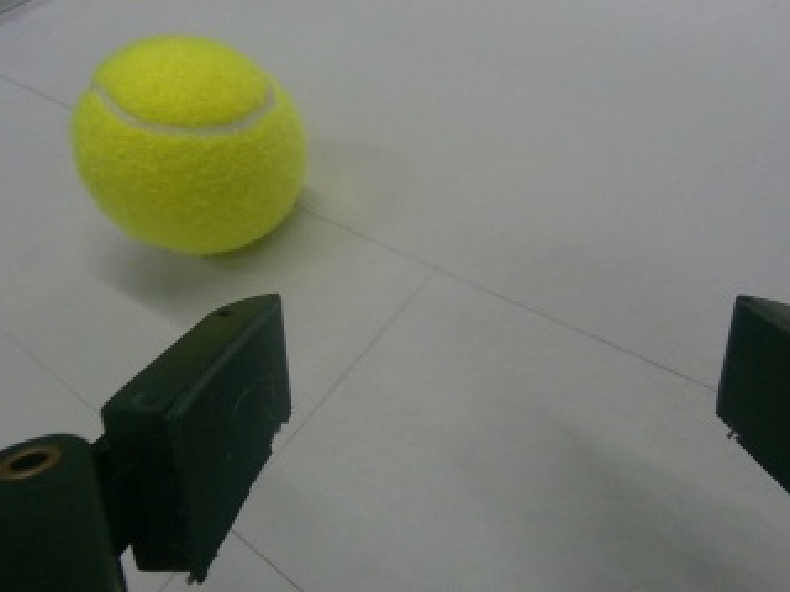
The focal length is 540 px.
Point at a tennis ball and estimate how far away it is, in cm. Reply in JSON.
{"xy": [186, 127], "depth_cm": 14.4}
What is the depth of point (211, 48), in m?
0.157
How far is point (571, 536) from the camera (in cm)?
12.0
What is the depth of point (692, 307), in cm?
15.5
